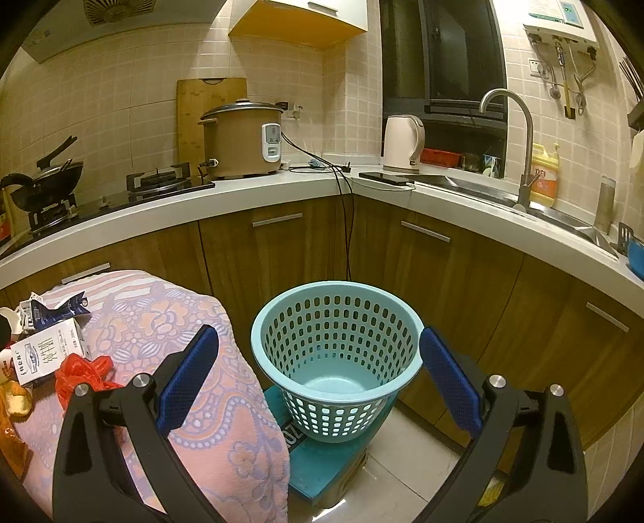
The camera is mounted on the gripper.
What's the range from the camera to the spot at 403,66? (in inches) Answer in JSON.
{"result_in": 40.7}
From where this photo was taken, how far away is the spot at 528,319? (in inches) Answer in JSON.
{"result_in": 14.9}
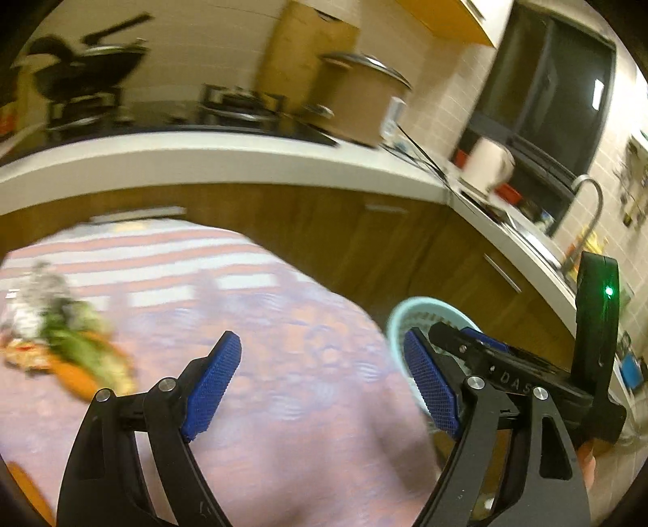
What's the range from the camera to the spot at 346,457? (in inches) Answer in JSON.
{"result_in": 6.5}
From where this photo was taken, how far away is the spot at 312,460? (in inches) Answer in JSON.
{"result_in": 6.1}
